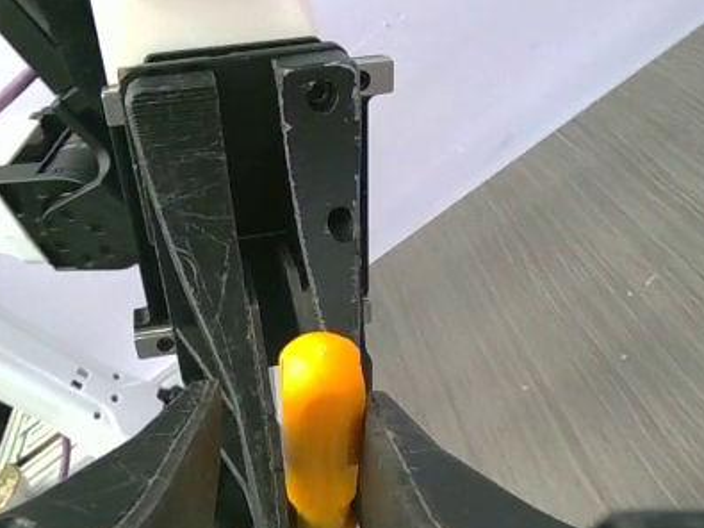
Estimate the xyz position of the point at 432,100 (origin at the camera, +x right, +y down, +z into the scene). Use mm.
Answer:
(81, -167, 739)

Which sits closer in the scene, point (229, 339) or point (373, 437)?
point (373, 437)

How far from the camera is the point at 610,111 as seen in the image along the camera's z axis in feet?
2.214

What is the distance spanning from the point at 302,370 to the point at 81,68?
0.571ft

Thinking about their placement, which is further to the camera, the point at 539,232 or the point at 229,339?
the point at 539,232

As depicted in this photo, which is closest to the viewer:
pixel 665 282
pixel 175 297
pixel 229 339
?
pixel 229 339

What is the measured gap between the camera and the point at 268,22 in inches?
7.37

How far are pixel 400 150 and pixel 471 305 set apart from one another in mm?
222

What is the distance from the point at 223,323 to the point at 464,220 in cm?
56.0

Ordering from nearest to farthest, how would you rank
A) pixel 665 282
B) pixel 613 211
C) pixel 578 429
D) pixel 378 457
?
pixel 378 457 → pixel 578 429 → pixel 665 282 → pixel 613 211

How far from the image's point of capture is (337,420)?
5.03 inches

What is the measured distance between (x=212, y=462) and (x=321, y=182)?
0.268 ft

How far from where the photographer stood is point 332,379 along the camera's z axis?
124 mm

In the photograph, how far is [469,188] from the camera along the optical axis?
2.561 ft

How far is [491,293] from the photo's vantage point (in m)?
0.610

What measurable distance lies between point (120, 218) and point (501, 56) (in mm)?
536

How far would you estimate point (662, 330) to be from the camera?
0.482 meters

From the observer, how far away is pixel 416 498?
83mm

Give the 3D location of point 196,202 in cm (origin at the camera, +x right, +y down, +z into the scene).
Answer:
(-3.8, -1.5, 16.9)

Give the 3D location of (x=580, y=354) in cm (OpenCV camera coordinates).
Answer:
(16.3, 6.5, 51.1)

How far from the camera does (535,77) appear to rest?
74.4cm

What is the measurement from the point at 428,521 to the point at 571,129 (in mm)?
671

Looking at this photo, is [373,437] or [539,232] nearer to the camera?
[373,437]
